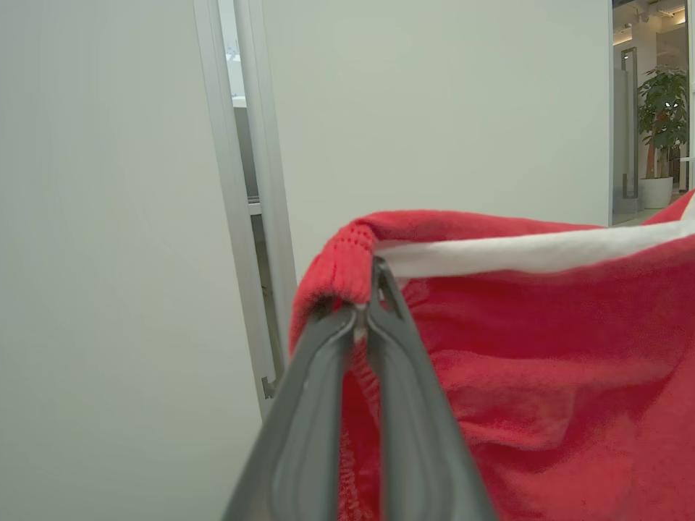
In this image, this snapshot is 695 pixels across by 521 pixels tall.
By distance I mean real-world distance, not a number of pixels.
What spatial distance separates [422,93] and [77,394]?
0.679 m

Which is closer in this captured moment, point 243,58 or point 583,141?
point 243,58

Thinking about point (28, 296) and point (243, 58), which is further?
point (243, 58)

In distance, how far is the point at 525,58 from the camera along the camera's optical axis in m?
0.714

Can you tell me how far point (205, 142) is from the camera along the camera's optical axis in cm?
45.7

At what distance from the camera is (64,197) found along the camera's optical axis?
1.283ft

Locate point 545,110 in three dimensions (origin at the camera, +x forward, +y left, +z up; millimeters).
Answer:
(764, -445, 338)

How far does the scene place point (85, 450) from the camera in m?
0.428

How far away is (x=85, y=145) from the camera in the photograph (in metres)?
0.394

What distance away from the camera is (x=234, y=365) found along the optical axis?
51.1cm

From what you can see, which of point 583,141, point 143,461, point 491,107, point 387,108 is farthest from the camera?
point 583,141

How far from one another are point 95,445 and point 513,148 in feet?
2.863

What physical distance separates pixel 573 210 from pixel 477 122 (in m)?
0.386

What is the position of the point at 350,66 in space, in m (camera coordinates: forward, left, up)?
(0.544, -0.006, 0.308)

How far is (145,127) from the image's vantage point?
1.383 ft

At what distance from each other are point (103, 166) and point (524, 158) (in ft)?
2.532

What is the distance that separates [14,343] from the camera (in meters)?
0.383

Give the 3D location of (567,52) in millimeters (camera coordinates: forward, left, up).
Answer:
(767, -505, 478)

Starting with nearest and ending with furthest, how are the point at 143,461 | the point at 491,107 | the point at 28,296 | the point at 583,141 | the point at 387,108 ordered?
the point at 28,296, the point at 143,461, the point at 387,108, the point at 491,107, the point at 583,141

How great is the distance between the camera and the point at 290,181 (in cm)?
52.7

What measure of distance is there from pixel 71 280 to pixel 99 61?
10.11 inches

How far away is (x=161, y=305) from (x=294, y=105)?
336 mm

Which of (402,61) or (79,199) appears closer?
(79,199)
